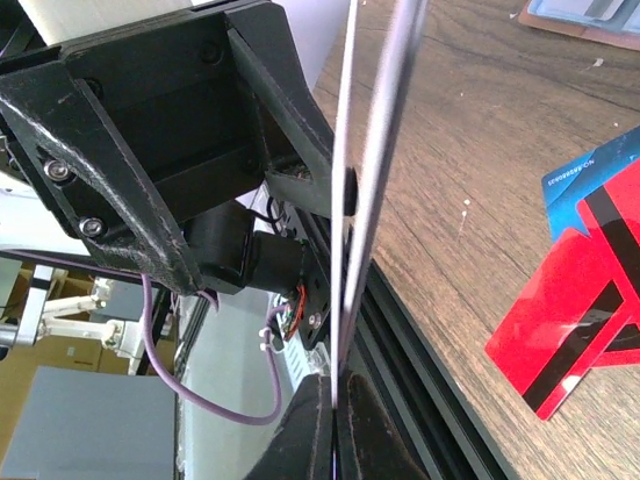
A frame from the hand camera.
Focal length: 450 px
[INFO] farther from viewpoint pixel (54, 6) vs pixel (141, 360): Pixel (141, 360)
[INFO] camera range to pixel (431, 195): 34.9cm
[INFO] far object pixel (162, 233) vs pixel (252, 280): Pixel (252, 280)
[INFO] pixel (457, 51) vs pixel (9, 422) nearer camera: Pixel (457, 51)
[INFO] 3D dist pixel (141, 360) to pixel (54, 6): 142.4cm
